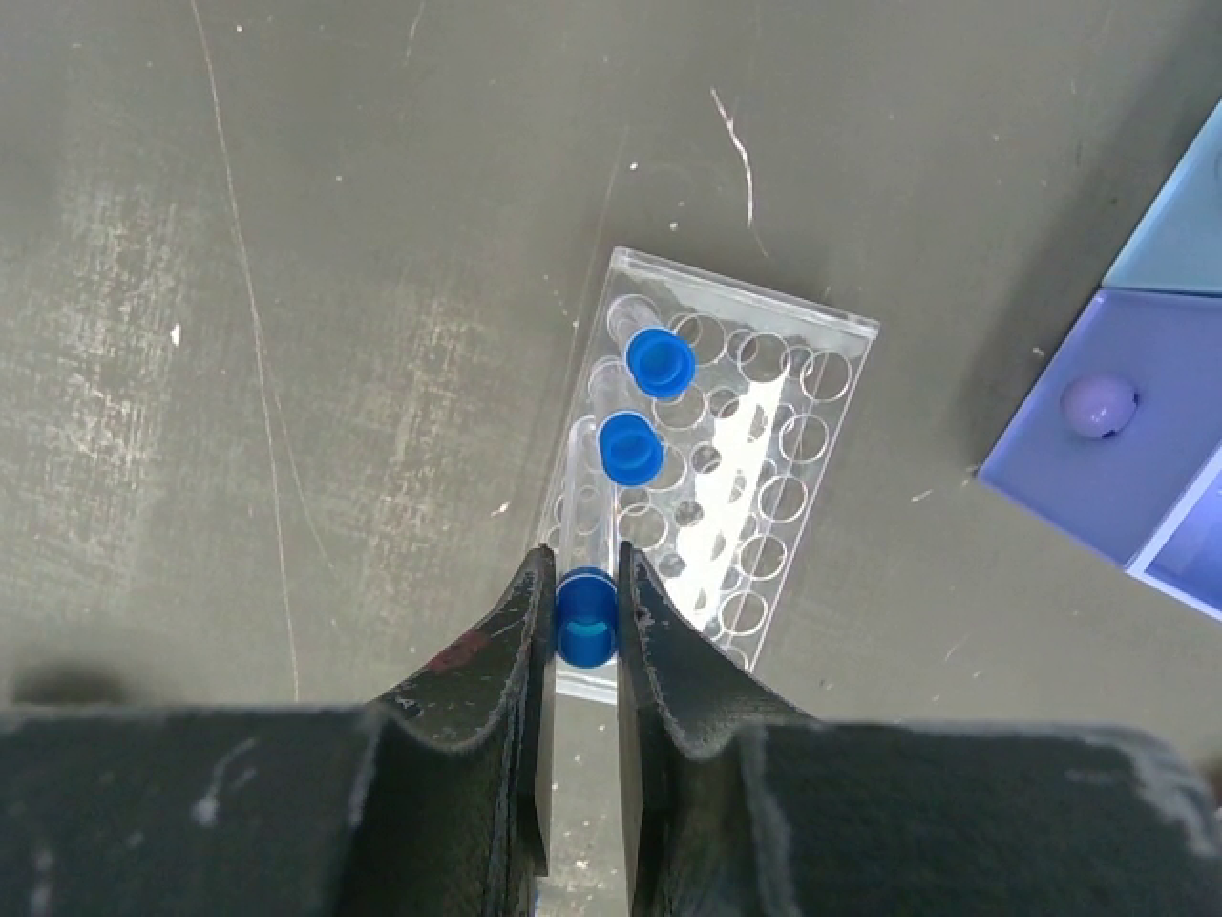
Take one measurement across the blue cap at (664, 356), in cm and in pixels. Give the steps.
Actual size ≈ 1.2 cm
Opposite edges: (638, 383), (681, 340)
Size in pixels = √((681 - 638)² + (383 - 340)²) = 61 px
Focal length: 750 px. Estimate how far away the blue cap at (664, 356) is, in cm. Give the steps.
Distance = focal length × actual size / size in pixels = 750 × 1.2 / 61 = 14.8 cm
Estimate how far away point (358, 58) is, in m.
0.211
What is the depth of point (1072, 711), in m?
0.290
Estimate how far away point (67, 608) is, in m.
0.248
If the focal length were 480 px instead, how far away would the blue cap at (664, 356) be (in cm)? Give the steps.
Distance = focal length × actual size / size in pixels = 480 × 1.2 / 61 = 9.4 cm
